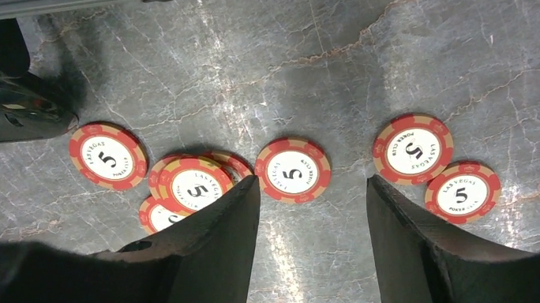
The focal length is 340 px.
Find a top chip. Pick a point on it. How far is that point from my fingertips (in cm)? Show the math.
Where the fingertips would meet: pixel (312, 181), depth ≈ 15.0 cm
Top chip: pixel (414, 141), depth ≈ 16.7 cm
Forward = object depth − fingertip depth = 16.7 − 15.0 = 1.7 cm
Right of the fingertips ≈ 5.0 cm
Down from the fingertips ≈ -1.8 cm
Straight-line distance = √(forward² + right² + down²) = √(1.7² + 5.0² + (-1.8)²) = 5.6 cm
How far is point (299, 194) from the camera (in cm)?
18.5
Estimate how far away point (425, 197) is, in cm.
18.4
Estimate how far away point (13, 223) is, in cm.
20.5
